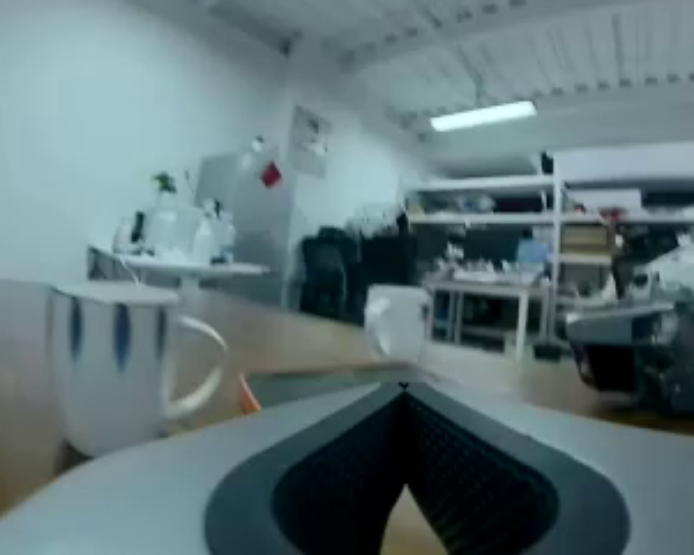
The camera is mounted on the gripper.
depth of point (395, 238):
210.5 centimetres
depth of point (97, 328):
21.1 centimetres
depth of point (397, 233):
210.7 centimetres
depth of point (669, 275):
25.6 centimetres
depth of point (183, 236):
186.0 centimetres
